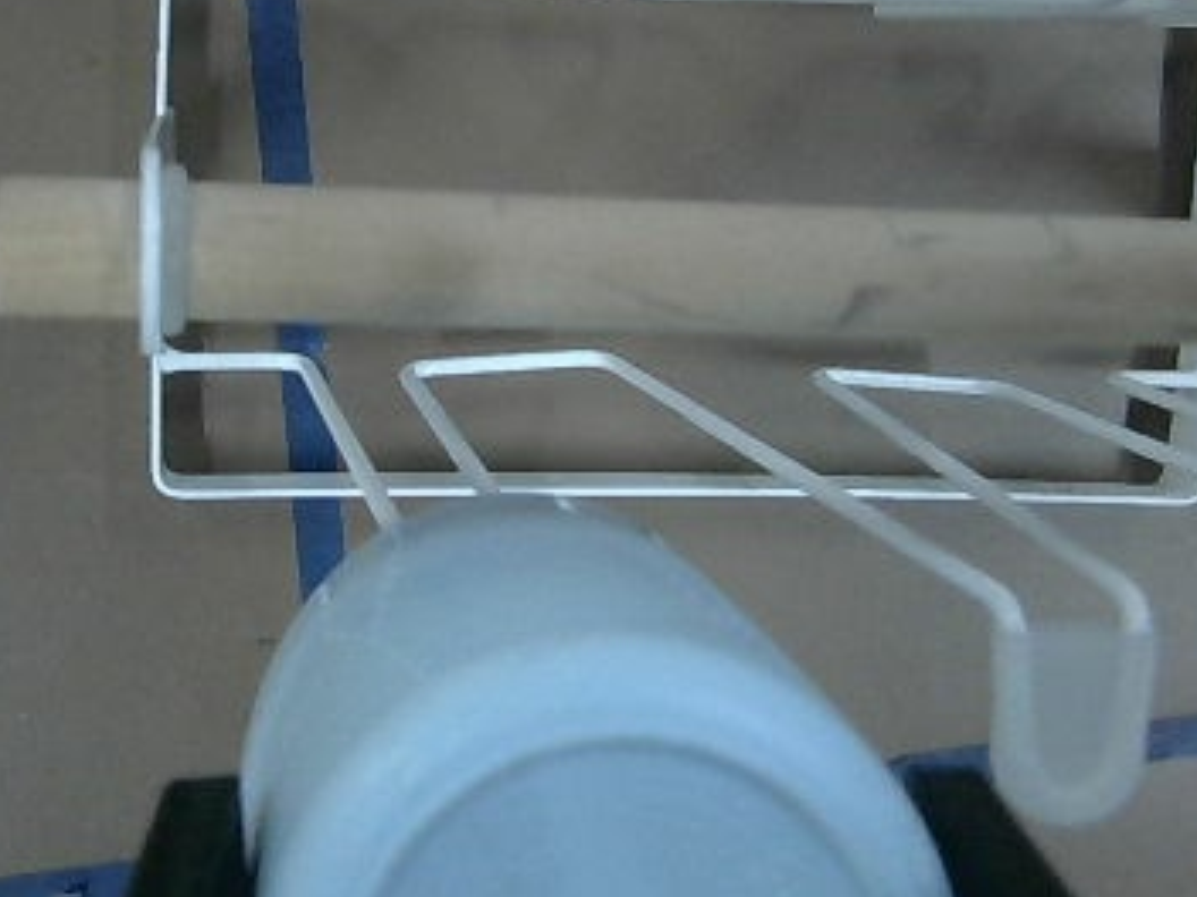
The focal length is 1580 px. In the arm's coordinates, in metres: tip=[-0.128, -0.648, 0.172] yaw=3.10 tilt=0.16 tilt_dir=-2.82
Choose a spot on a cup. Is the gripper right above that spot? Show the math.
Cup: pixel (596, 823)
Spot straight below the gripper: (568, 847)
Gap right in the picture: about -0.005 m
Gap up in the picture: about 0.017 m
Picture right, in the arm's axes = (cos(yaw), sin(yaw)) = (cos(3.10), sin(3.10)) = (-0.999, 0.042)
Picture up, in the arm's axes = (-sin(yaw), cos(yaw)) = (-0.042, -0.999)
Move = gap right * picture right + gap up * picture up = -0.005 * (-0.999, 0.042) + 0.017 * (-0.042, -0.999) = (0.004, -0.017) m
Goal = tip + move = (-0.128, -0.648) + (0.004, -0.017) = (-0.124, -0.665) m
Distance to move = sqrt(0.004^2 + (-0.017)^2) = 0.017 m
Lined up (within 0.02 m)? 0.017 < 0.02, so yes
